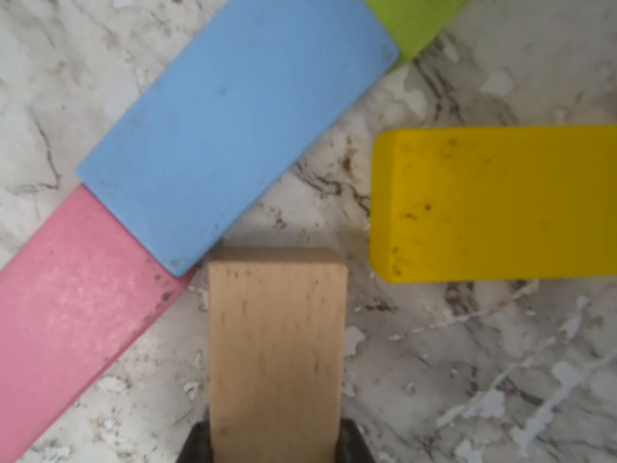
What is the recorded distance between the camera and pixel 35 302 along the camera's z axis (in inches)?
2.67

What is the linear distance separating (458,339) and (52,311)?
98mm

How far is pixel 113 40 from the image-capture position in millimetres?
75

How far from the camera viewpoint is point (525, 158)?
0.080 m

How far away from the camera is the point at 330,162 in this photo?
0.289 feet

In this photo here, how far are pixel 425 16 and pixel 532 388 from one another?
0.094 metres

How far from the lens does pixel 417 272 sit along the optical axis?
0.080 metres

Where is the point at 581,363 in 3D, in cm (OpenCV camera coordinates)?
(7.3, 3.4, 10.8)

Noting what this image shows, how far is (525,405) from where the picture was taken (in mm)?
107

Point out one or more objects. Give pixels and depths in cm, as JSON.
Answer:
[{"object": "pink block", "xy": [47, 327], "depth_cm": 6.9}, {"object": "blue block", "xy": [237, 143], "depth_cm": 6.9}, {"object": "tan block", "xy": [276, 332], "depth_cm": 7.5}]

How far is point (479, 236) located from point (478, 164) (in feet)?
0.046

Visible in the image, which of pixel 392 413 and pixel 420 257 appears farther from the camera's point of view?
pixel 392 413

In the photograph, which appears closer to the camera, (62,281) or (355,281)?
(62,281)

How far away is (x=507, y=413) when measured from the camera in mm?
107

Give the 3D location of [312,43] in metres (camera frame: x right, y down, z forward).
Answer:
(0.000, -0.032, 0.068)

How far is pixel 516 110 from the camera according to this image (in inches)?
3.67
